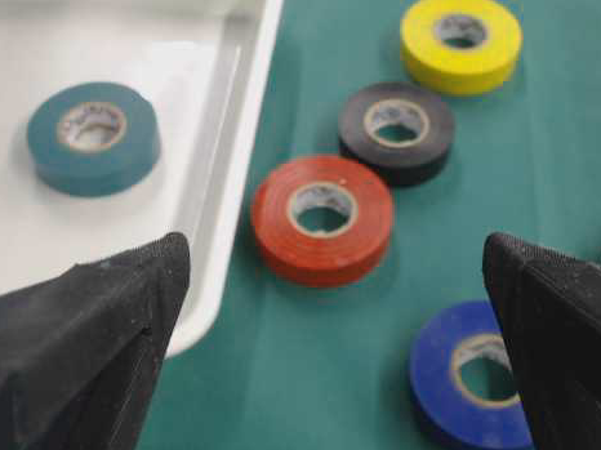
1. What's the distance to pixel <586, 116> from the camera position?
The depth is 49.3 cm.
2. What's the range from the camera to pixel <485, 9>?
The depth is 52.5 cm.
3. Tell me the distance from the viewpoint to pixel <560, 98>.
It's 50.3 cm away.
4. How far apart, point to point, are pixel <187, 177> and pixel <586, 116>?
~24.2 cm
